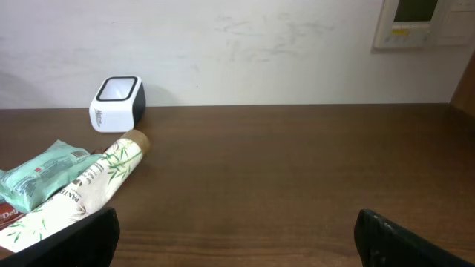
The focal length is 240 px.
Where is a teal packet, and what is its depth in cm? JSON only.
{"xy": [32, 182], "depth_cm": 28.6}
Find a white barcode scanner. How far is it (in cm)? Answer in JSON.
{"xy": [117, 104], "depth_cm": 49.1}
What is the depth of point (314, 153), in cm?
43.5
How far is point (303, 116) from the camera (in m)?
0.57
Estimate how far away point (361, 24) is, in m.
0.54
